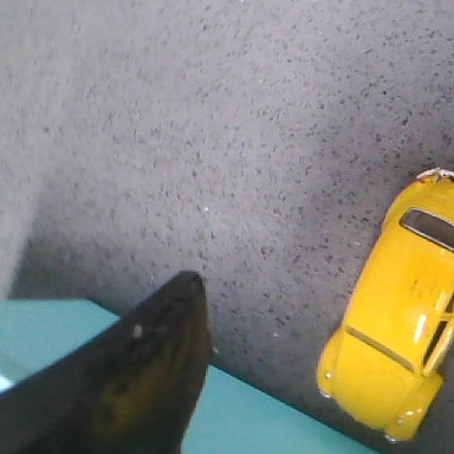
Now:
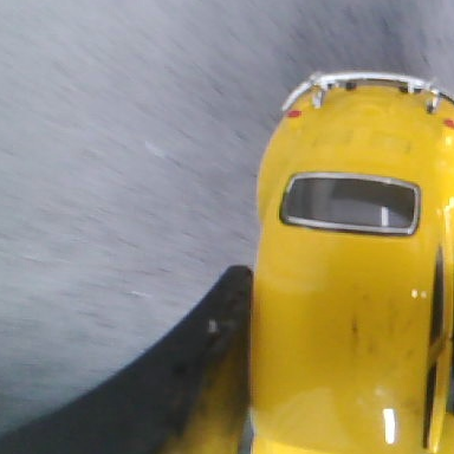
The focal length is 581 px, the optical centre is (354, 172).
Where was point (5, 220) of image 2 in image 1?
[116, 128]
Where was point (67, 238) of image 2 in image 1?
[160, 152]
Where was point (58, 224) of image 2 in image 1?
[156, 139]
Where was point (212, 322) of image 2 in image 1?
on the gripper
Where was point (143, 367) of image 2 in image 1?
on the gripper
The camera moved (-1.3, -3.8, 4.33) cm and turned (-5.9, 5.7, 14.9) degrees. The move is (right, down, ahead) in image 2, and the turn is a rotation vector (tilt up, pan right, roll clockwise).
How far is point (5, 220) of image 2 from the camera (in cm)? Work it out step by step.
Match in image 1: (116, 128)
Lens distortion: small
Without the rotation = (116, 128) rotated by (5.9, -5.7, -14.9) degrees = (32, 139)
Parallax in y = 139 - 220 = -81 px
Pixels from centre = 139 - 172 = -33 px
Depth = (focal length * move down - pixels from centre * move ahead) / parallax = (581 * (-3.8) - (-33) * 4.33) / (-81) = (-2207.8 - (-142.89)) / (-81) = -2064.91 / (-81) = 25.5 cm
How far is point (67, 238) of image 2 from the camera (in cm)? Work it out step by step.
Match in image 1: (160, 152)
Lens distortion: small
Without the rotation = (160, 152) rotated by (5.9, -5.7, -14.9) degrees = (86, 151)
Parallax in y = 151 - 238 = -87 px
Pixels from centre = 151 - 172 = -21 px
Depth = (focal length * move down - pixels from centre * move ahead) / parallax = (581 * (-3.8) - (-21) * 4.33) / (-87) = (-2207.8 - (-90.93)) / (-87) = -2116.87 / (-87) = 24.3 cm
